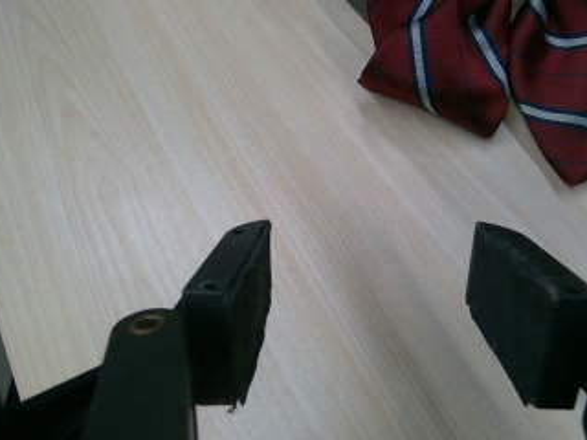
1. Distance of the spot at (x=360, y=33) from the lens? Roughly is fine.
8 inches
2. Looking at this photo, what's the depth of the spot at (x=470, y=224)? Roughly is fine.
7 inches
3. How far does the spot at (x=499, y=197) lie from the point of view of this shot? Roughly is fine.
7 inches
